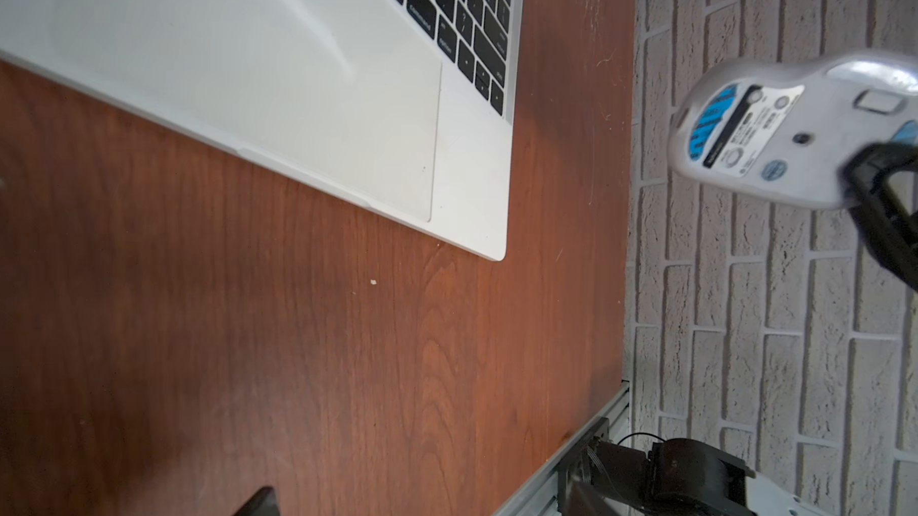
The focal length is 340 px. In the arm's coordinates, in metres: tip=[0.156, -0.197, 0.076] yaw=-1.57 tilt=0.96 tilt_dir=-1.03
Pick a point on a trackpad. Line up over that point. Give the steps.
Trackpad: pixel (310, 73)
Where the gripper would land: (300, 434)
Gap right in the picture ~ 0.000 m
Gap up in the picture ~ 0.130 m
Picture right, in the arm's axes = (cos(yaw), sin(yaw)) = (cos(-1.57), sin(-1.57)) = (0.001, -1.000)
Picture up, in the arm's axes = (-sin(yaw), cos(yaw)) = (1.000, 0.001)
Move = gap right * picture right + gap up * picture up = 0.000 * (0.001, -1.000) + 0.130 * (1.000, 0.001) = (0.130, 0.000) m
Target = tip + move = (0.156, -0.197) + (0.130, 0.000) = (0.286, -0.197) m
Length of the move = sqrt(0.130**2 + 0.000**2) = 0.130 m
Already lined up (within 0.02 m)? 0.130 >= 0.02, so no
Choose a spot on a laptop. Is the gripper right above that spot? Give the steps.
Laptop: pixel (350, 88)
Where the gripper would land: (300, 434)
Gap right in the picture ~ 0.019 m
Gap up in the picture ~ 0.132 m
Picture right, in the arm's axes = (cos(yaw), sin(yaw)) = (cos(-1.57), sin(-1.57)) = (0.001, -1.000)
Picture up, in the arm's axes = (-sin(yaw), cos(yaw)) = (1.000, 0.001)
Move = gap right * picture right + gap up * picture up = 0.019 * (0.001, -1.000) + 0.132 * (1.000, 0.001) = (0.132, -0.019) m
Target = tip + move = (0.156, -0.197) + (0.132, -0.019) = (0.288, -0.216) m
Length of the move = sqrt(0.132**2 + (-0.019)**2) = 0.133 m
Lined up (within 0.02 m)? 0.133 >= 0.02, so no
